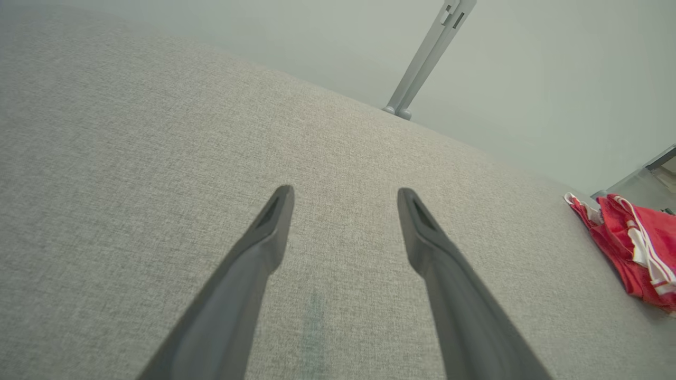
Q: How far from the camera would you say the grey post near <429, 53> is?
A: 60.5 centimeters
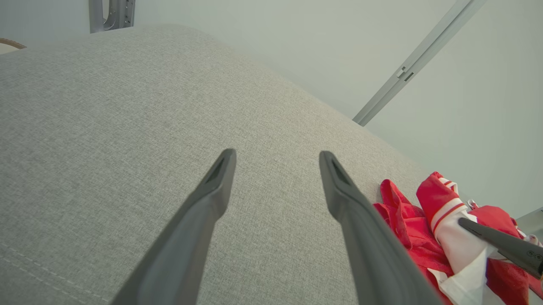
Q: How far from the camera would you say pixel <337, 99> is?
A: 77.3 centimeters
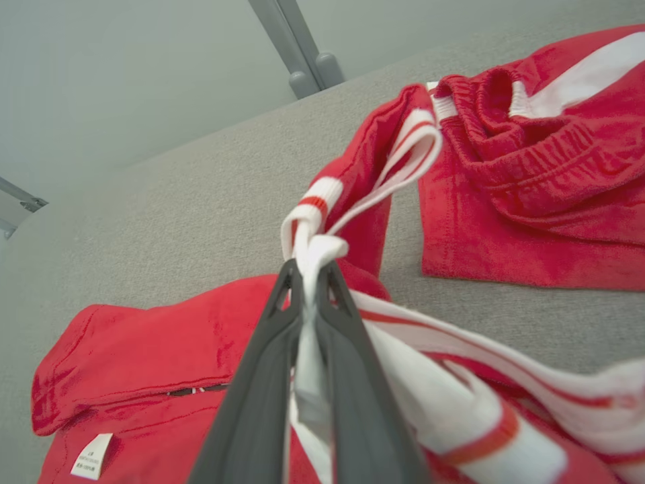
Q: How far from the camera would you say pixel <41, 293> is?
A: 38.7 centimeters
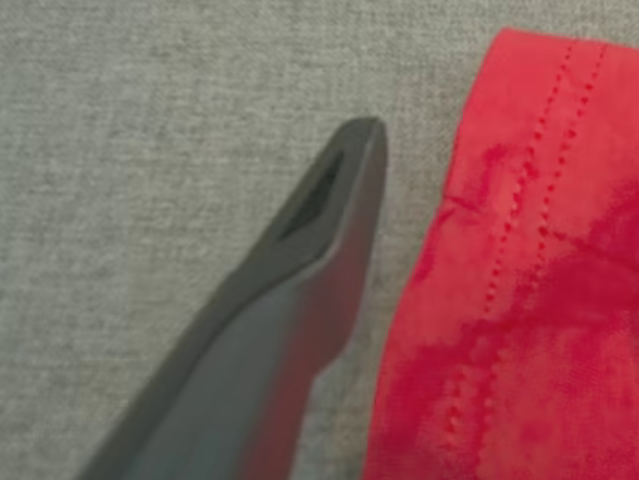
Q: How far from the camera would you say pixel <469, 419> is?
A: 10.1 centimeters
